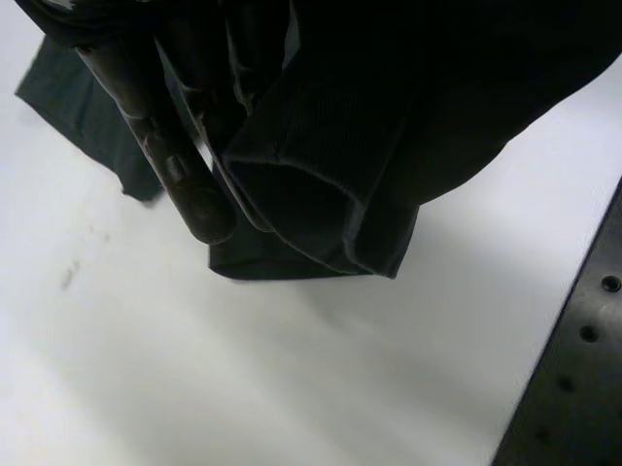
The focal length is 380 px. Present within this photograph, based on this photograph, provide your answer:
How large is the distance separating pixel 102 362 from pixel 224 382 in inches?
4.87

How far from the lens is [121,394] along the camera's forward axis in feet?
1.103

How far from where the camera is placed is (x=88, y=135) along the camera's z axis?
401 millimetres

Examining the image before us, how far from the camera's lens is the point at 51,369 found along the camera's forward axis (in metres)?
0.358

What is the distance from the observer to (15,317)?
0.378 metres

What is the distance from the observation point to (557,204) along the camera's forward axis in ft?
0.912

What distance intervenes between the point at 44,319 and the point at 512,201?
43.6 centimetres

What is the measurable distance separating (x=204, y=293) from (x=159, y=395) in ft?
0.312

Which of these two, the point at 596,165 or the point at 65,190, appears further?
the point at 65,190

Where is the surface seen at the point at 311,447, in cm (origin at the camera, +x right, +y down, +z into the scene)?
(0.0, 16.0, 28.7)

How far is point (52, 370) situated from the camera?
358 mm

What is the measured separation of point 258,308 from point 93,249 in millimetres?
184

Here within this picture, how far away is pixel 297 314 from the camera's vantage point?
0.310 meters

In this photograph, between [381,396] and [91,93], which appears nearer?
[381,396]

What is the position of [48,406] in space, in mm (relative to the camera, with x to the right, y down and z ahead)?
(-245, 158, 351)

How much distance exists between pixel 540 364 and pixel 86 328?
15.03 inches

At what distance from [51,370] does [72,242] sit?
123 mm

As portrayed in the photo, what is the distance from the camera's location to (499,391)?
264mm

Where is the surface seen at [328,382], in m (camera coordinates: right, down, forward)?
(0.013, 0.113, 0.293)

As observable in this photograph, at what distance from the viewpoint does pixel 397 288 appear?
0.294 m
